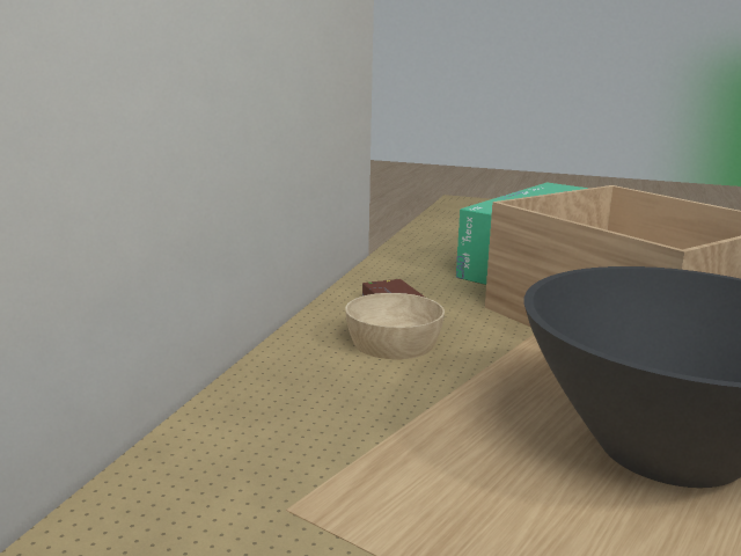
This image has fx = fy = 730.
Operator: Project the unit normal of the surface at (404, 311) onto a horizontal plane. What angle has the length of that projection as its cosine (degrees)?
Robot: 14
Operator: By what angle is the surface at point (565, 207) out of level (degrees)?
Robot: 90
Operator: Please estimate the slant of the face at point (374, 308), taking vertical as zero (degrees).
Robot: 13
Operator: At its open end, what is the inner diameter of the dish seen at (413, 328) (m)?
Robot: 0.069
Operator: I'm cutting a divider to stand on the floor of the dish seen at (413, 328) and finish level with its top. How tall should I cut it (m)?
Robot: 0.020
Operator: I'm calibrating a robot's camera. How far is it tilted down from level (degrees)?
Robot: 18
